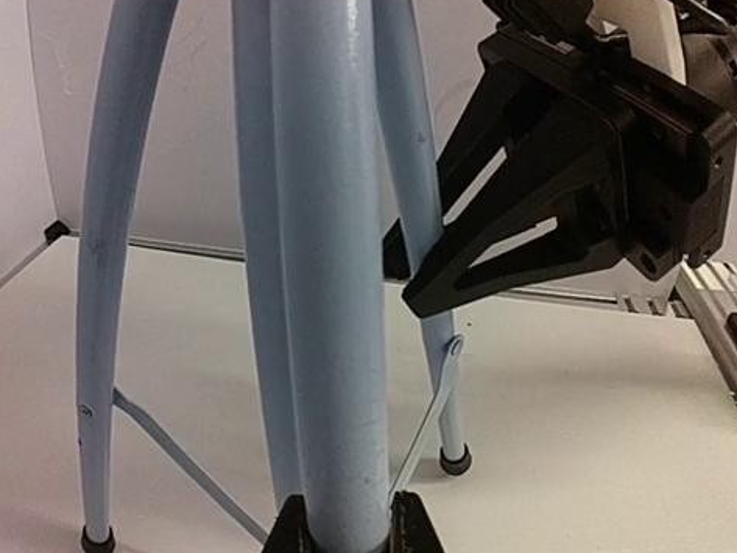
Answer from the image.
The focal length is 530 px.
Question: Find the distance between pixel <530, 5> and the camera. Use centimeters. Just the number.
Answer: 11

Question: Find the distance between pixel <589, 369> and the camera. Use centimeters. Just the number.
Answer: 42

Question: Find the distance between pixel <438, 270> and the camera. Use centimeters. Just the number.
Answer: 16

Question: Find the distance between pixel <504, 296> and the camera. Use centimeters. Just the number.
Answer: 53

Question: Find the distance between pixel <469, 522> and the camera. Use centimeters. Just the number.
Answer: 30

